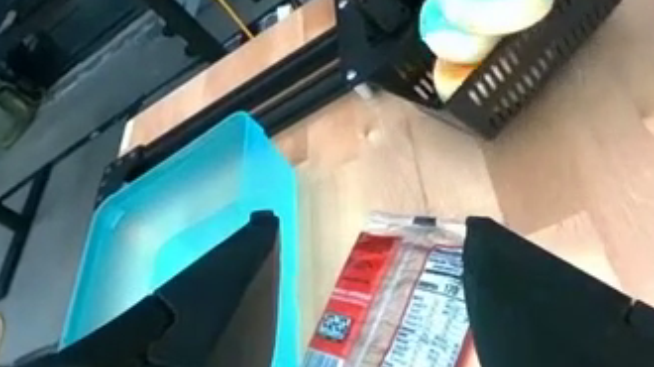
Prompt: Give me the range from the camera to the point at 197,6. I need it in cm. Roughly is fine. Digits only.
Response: 281

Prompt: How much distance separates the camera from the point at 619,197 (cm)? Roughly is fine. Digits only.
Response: 35

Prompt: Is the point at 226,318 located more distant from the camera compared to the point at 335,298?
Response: no

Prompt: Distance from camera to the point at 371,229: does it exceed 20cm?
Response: yes

